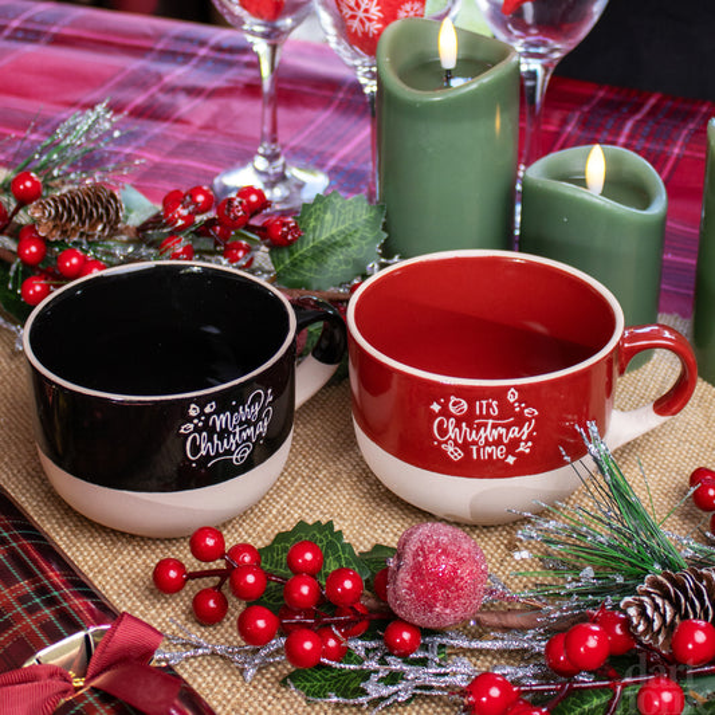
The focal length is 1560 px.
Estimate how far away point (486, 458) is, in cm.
64.3
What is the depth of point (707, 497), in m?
0.678
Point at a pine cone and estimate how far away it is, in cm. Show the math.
Location: (78, 213)
Endpoints: (32, 217), (122, 208)
Size in pixels = √((122 - 32)² + (217 - 208)²) = 90 px
Actual size ≈ 4.6 cm
Depth = focal length × actual size / size in pixels = 1560 × 4.6 / 90 = 79.7 cm
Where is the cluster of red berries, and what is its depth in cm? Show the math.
Location: (301, 593)
Endpoints: (161, 561), (419, 641)
Size in pixels = √((419 - 161)² + (641 - 561)²) = 270 px
Actual size ≈ 10.6 cm
Depth = focal length × actual size / size in pixels = 1560 × 10.6 / 270 = 61.2 cm
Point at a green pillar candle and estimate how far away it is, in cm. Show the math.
Location: (446, 141)
Endpoints: (437, 23), (451, 248)
Size in pixels = √((451 - 437)² + (248 - 23)²) = 225 px
Actual size ≈ 11.0 cm
Depth = focal length × actual size / size in pixels = 1560 × 11.0 / 225 = 76.3 cm
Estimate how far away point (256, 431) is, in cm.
64.7
